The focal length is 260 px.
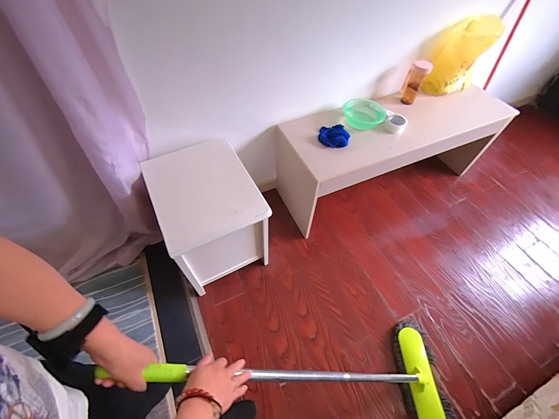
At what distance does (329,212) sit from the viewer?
1472 millimetres

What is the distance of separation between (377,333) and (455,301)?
0.445 m

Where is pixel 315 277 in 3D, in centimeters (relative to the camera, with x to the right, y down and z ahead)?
(18.1, 33.8, 128.7)

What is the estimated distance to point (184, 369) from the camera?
1.539ft

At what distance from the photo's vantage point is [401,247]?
142.9cm

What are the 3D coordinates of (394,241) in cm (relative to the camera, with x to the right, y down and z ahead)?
(64.5, 18.1, 144.8)

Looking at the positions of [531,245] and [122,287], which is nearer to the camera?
[122,287]

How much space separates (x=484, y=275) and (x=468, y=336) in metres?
0.361

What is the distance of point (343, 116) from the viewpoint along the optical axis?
1.326m

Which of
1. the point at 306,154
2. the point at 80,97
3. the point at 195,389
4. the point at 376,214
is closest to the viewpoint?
the point at 195,389

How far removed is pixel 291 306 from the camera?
1200 mm

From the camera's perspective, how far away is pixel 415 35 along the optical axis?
1.406 metres

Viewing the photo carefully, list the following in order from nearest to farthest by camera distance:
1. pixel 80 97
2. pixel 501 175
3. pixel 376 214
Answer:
pixel 80 97 → pixel 376 214 → pixel 501 175

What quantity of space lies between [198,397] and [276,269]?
35.71 inches

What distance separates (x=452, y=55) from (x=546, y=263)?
122.8 centimetres

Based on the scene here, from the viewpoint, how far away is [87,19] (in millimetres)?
674

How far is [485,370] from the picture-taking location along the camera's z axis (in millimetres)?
1078

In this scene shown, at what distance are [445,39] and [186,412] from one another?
185.8 centimetres

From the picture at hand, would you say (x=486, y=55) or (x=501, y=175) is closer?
(x=486, y=55)

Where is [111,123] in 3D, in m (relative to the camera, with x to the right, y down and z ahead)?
(-0.563, -0.289, 0.863)

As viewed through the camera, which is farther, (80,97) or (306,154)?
(306,154)

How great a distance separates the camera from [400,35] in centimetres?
133.5

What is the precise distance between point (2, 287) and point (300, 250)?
1.162 m
